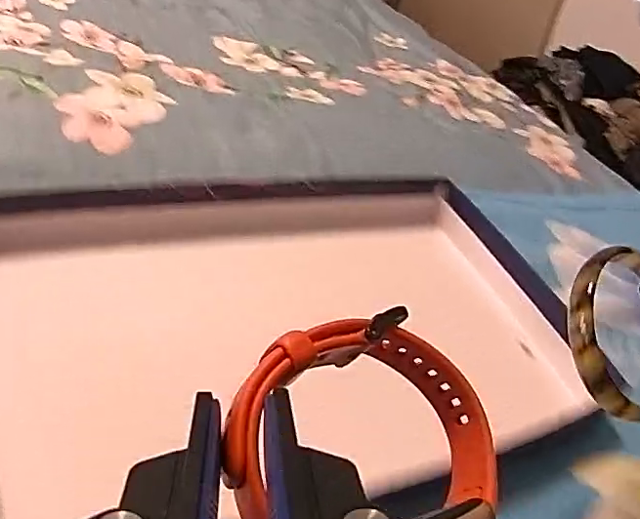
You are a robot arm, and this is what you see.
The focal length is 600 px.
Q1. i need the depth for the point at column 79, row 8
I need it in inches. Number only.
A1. 30.3

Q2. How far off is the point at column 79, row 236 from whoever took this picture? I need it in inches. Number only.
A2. 11.6

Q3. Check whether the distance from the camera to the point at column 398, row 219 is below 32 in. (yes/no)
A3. yes

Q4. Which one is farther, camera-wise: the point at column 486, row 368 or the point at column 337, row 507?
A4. point at column 486, row 368

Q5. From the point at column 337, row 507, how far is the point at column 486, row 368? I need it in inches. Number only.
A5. 9.7

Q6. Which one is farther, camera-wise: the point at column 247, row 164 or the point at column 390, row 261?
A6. point at column 247, row 164

